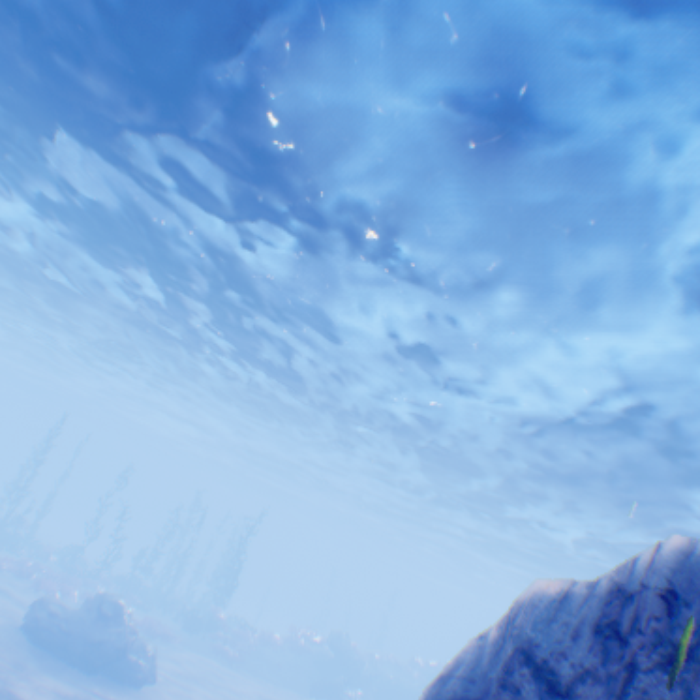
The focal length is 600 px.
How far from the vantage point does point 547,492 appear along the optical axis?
26742 mm

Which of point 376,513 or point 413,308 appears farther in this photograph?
point 376,513

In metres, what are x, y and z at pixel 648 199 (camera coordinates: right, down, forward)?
(4.71, -2.41, 9.69)

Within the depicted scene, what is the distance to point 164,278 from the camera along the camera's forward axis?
70.3 feet

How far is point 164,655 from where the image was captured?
2743 cm

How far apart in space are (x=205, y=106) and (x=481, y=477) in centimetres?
2215

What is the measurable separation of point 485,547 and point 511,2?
43720 millimetres

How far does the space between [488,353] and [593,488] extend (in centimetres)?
1027

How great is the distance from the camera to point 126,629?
70.3 feet

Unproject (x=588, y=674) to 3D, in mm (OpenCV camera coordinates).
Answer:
(1820, 2486, 4857)

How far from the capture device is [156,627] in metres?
31.2

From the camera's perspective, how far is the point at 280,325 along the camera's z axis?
2111cm

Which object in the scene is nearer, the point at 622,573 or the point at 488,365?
the point at 622,573

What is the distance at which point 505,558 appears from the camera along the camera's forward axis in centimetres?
4696

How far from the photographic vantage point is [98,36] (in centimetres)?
1098

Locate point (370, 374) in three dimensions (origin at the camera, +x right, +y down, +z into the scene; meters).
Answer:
(0.69, 0.83, 22.02)

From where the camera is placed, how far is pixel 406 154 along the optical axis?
10805mm

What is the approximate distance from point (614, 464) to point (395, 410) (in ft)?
26.8

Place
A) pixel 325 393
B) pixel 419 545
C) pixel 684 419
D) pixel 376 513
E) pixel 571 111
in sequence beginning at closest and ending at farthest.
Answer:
pixel 571 111
pixel 684 419
pixel 325 393
pixel 376 513
pixel 419 545

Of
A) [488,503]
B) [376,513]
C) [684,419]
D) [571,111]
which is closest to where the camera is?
[571,111]

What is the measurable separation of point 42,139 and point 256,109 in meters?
7.87

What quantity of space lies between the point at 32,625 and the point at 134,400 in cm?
3210

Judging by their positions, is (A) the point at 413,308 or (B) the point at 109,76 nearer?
(B) the point at 109,76
